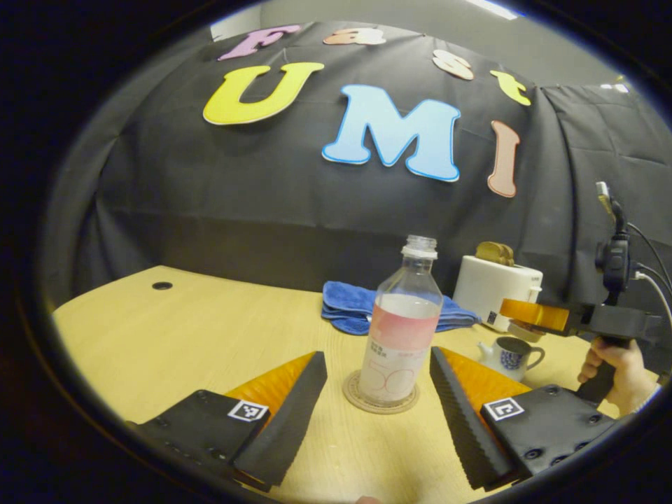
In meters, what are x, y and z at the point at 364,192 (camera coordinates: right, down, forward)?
(0.066, -0.164, 0.526)

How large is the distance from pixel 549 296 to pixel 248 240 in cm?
88.4

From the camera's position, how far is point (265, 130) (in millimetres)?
514

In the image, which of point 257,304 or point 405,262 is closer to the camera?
point 405,262

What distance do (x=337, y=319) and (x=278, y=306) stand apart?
13.8cm

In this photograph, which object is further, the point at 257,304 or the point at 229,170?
the point at 229,170

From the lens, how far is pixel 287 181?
1.732ft

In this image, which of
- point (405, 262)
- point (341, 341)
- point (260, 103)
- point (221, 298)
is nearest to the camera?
point (405, 262)

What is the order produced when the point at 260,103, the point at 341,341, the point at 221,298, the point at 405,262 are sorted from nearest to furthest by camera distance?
the point at 405,262
the point at 341,341
the point at 221,298
the point at 260,103

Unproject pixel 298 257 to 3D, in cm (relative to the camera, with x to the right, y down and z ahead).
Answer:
(-9.3, 1.4, 54.9)

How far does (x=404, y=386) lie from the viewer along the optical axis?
172 millimetres

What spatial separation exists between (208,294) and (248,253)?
0.159 m

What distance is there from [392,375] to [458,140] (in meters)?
0.672

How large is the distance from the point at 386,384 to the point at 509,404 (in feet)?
0.479

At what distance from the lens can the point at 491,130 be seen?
49.4cm

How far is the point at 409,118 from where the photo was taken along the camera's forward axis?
1.636 ft

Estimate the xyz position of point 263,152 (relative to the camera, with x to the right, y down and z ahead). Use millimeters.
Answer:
(-203, -297, 521)

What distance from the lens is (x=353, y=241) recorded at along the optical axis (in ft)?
1.769

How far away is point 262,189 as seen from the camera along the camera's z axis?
0.531m

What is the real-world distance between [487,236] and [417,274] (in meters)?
0.516

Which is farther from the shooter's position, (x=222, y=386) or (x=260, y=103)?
(x=260, y=103)

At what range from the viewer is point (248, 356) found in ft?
0.868

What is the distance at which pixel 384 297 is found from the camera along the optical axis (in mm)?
174
